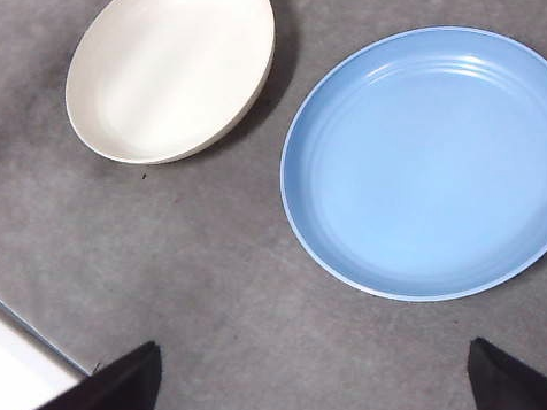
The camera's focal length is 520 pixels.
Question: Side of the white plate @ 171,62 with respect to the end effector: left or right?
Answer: Left

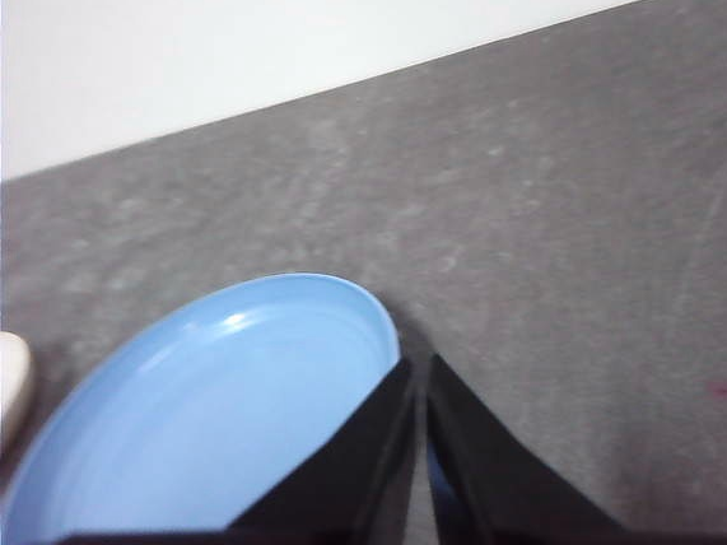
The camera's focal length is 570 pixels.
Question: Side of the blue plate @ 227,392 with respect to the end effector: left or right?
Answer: Left

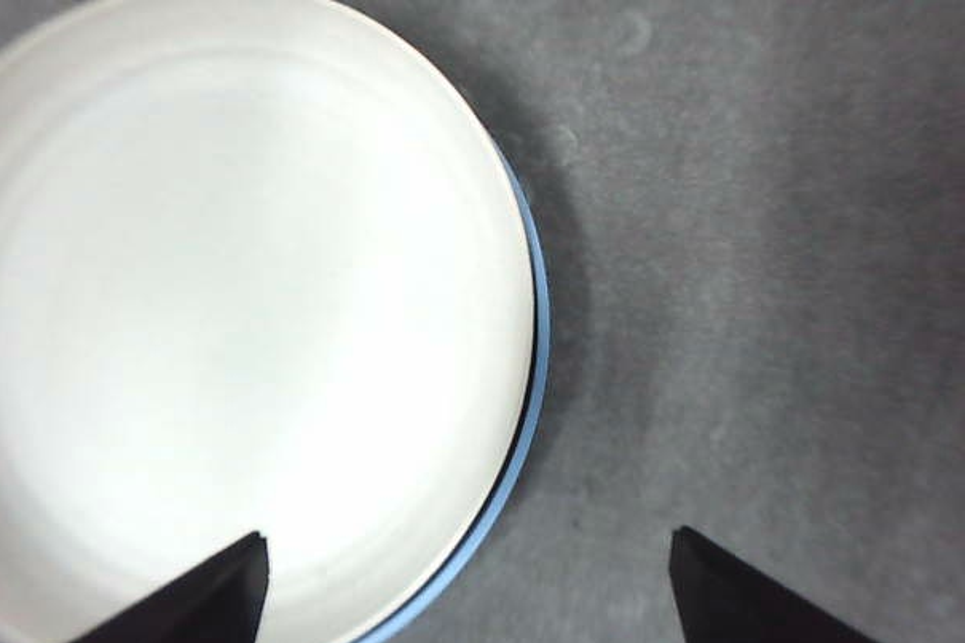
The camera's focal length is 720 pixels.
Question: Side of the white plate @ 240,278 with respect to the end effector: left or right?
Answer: Left

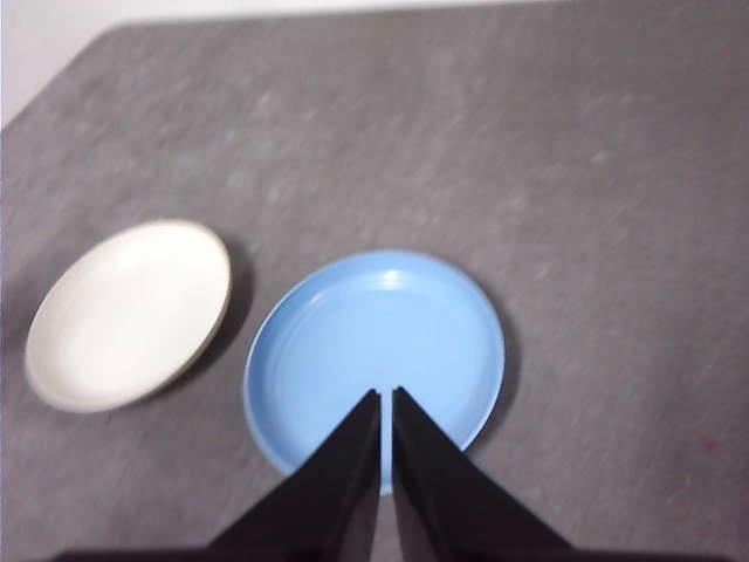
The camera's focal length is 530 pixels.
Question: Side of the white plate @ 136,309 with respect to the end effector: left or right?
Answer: Left

